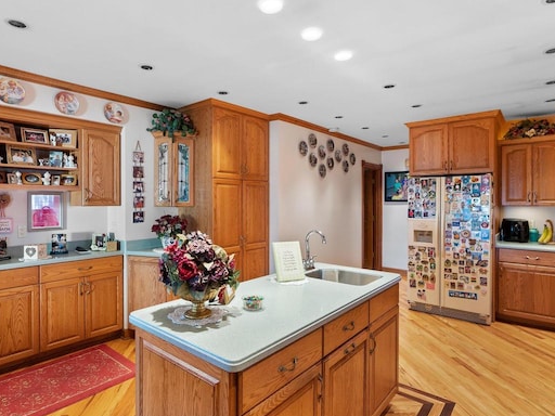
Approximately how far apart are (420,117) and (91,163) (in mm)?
3888

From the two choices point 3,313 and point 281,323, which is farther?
point 3,313

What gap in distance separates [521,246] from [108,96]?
15.8 feet

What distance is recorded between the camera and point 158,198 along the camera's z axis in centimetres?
383

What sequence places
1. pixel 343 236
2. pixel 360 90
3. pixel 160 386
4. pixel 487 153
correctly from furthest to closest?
pixel 343 236, pixel 487 153, pixel 360 90, pixel 160 386

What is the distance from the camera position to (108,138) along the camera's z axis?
140 inches

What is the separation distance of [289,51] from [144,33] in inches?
39.7

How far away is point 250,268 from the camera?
4.26 meters

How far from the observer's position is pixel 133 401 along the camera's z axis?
99.1 inches

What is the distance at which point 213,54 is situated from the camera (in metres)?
2.61

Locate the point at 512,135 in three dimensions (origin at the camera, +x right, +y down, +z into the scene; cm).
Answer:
(290, -90, 470)

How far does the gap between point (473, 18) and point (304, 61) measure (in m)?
1.11

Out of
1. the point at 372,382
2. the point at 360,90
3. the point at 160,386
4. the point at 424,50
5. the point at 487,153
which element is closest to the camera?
the point at 160,386

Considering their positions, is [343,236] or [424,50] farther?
[343,236]

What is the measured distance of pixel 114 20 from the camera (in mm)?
2070

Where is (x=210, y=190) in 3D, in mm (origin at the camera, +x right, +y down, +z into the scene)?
(-719, -192, 3772)

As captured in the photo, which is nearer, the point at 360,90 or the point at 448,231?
the point at 360,90

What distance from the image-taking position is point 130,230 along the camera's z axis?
370 cm

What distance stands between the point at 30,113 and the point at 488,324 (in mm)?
5274

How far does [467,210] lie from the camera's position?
439cm

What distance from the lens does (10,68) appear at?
277 cm

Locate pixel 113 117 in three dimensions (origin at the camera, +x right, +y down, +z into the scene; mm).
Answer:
(-1679, -924, 3524)

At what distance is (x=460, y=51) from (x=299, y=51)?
3.76 feet
